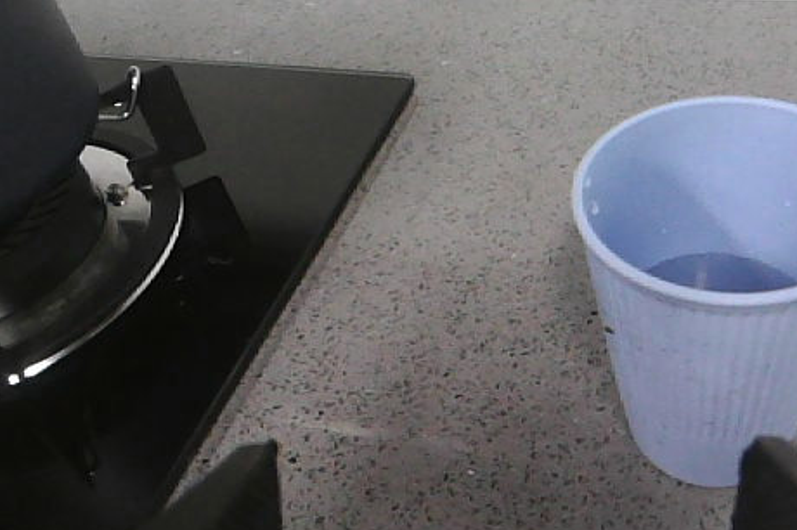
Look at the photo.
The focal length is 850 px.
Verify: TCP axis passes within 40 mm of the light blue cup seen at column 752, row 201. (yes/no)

No.

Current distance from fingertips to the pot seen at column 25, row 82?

Around 278 mm.

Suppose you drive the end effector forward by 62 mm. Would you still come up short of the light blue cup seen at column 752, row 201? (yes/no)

Yes.

